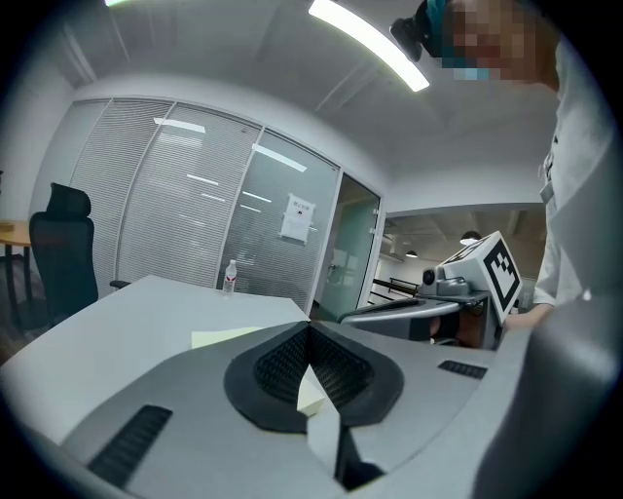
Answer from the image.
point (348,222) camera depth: 2.02 m.
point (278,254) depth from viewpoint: 1.52 m.
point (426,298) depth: 0.13 m.
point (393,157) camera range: 2.35 m.
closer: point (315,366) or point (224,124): Point (315,366).
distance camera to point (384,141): 2.23 m.
